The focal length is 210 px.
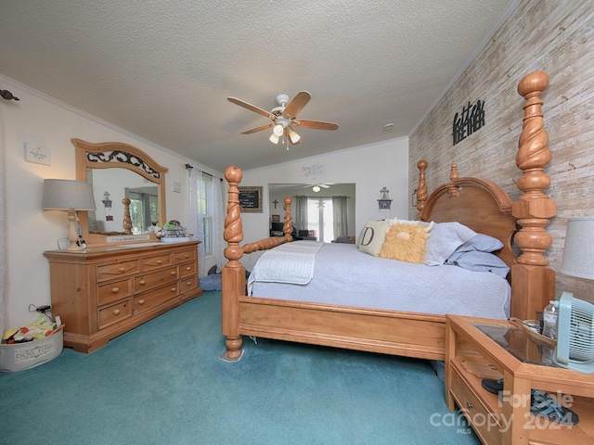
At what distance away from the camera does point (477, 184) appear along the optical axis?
5.27 feet

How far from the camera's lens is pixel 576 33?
1018 mm

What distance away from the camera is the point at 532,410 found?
798 millimetres

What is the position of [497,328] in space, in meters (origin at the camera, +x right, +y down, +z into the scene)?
(0.97, 0.52, 1.01)

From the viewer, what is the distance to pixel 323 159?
408 cm

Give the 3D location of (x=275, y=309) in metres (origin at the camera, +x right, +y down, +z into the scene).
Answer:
(-0.16, 0.62, 1.49)

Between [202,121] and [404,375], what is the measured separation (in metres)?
2.94

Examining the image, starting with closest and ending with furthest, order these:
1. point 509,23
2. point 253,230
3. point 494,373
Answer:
point 494,373, point 509,23, point 253,230

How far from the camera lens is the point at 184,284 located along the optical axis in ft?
9.08

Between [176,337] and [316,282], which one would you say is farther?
[176,337]

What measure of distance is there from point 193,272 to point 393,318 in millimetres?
2625

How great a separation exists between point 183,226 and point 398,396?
3223 mm

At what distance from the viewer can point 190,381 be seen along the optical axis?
1356 mm

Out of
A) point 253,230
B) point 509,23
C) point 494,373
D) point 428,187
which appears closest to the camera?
point 494,373

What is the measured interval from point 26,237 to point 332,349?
2605 mm

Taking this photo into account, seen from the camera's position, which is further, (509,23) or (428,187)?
(428,187)

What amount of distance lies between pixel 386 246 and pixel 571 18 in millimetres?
1543

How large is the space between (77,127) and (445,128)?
12.4ft

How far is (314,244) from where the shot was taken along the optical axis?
2.54 meters

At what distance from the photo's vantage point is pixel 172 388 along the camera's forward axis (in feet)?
4.26

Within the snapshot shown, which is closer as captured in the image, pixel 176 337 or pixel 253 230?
pixel 176 337

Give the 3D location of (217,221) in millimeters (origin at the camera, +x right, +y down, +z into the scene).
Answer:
(-1557, -27, 4090)

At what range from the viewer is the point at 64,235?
6.20ft
